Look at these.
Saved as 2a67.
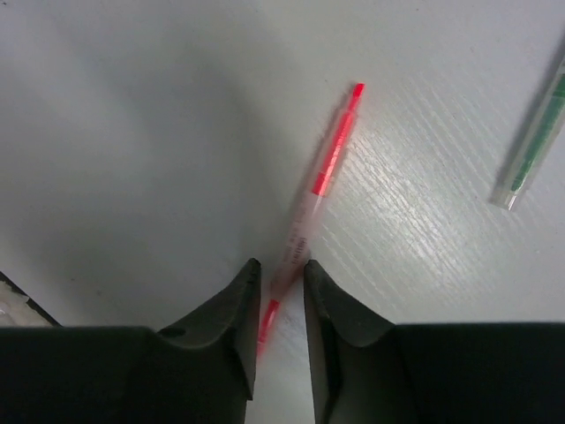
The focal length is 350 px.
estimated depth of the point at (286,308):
15.4 centimeters
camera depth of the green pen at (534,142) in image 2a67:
13.7 centimeters
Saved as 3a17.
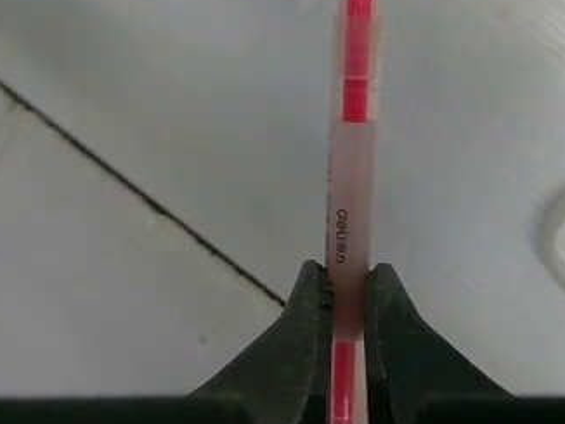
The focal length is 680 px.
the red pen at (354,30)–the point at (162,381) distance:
29.9 centimeters
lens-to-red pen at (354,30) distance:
12.9 centimeters
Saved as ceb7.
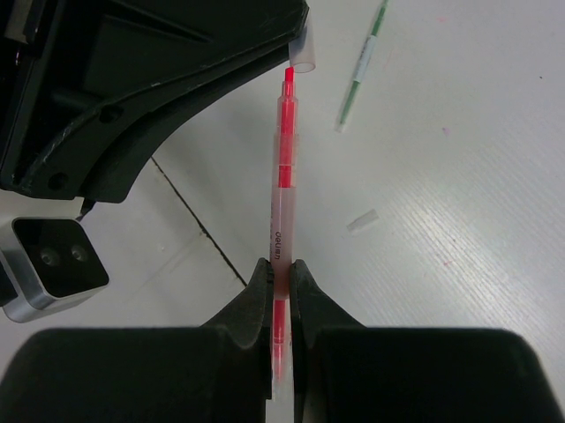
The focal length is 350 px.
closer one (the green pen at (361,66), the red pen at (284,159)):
The red pen
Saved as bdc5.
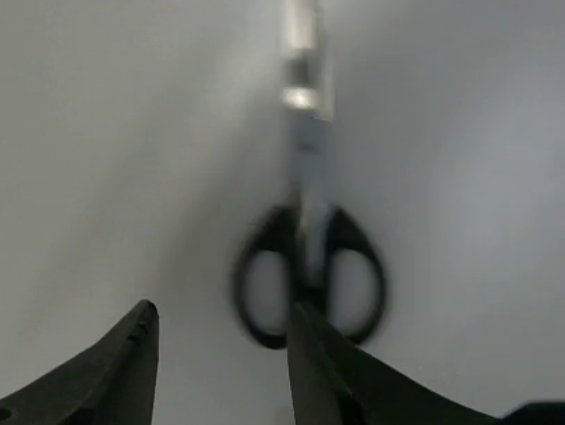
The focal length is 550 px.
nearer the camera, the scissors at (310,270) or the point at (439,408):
The point at (439,408)
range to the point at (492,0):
20.7 centimeters
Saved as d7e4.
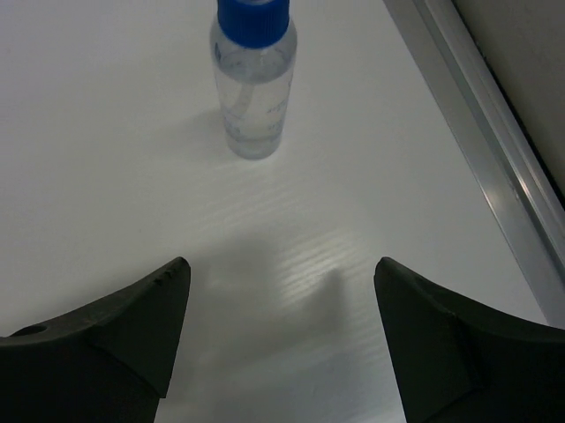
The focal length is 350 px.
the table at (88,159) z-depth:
18.8 centimeters
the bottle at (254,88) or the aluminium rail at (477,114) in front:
The bottle
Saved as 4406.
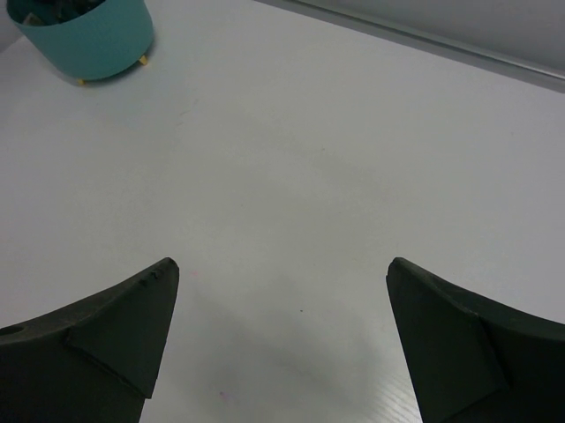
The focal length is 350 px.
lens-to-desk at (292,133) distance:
38.7 centimeters
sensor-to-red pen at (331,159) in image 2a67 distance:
14.0 centimeters
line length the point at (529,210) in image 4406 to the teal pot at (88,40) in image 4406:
50.1 centimeters
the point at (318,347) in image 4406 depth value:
28.5 centimeters
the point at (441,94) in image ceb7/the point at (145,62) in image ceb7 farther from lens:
The point at (441,94) in image ceb7
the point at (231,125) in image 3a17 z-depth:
34.3 centimeters
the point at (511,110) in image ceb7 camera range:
32.1 centimeters
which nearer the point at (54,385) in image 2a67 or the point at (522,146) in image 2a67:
The point at (54,385) in image 2a67
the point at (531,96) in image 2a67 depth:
13.4 centimeters
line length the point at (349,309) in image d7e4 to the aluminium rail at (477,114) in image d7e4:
14.8 centimeters
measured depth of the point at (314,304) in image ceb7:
9.3 centimeters
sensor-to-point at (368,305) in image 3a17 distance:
11.6 centimeters
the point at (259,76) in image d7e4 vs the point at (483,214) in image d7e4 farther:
The point at (483,214) in image d7e4
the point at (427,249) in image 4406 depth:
30.9 centimeters
